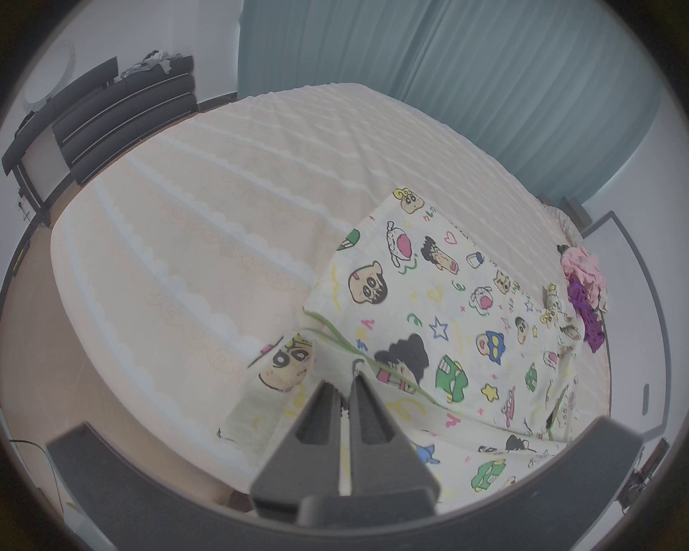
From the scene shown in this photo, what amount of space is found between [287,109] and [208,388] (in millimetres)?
545

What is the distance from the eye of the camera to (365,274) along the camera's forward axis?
0.565 feet

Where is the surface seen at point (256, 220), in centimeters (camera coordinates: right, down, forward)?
(-9.2, -5.9, 18.1)

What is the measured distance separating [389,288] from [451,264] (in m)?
0.114

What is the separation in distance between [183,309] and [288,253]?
0.342ft

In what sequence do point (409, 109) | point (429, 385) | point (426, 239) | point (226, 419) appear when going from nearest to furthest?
point (226, 419) → point (429, 385) → point (426, 239) → point (409, 109)

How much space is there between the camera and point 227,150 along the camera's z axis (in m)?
0.228

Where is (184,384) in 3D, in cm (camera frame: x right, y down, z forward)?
(-11.5, 7.9, 9.7)

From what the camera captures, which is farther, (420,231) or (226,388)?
(420,231)

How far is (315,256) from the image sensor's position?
17.8 centimetres

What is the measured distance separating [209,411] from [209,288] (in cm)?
9.6

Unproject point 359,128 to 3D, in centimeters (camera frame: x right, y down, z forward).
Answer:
(3.9, -35.6, 37.7)

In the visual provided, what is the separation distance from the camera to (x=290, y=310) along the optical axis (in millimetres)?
147

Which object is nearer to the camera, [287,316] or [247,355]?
[247,355]

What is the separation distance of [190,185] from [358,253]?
0.228m

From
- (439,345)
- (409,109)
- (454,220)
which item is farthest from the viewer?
(409,109)

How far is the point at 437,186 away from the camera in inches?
13.00

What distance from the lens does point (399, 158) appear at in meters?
0.342

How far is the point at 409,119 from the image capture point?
0.585 metres

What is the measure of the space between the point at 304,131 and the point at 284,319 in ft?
1.169

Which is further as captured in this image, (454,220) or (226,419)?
(454,220)

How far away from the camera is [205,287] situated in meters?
0.136

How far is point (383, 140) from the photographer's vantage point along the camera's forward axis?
14.64 inches
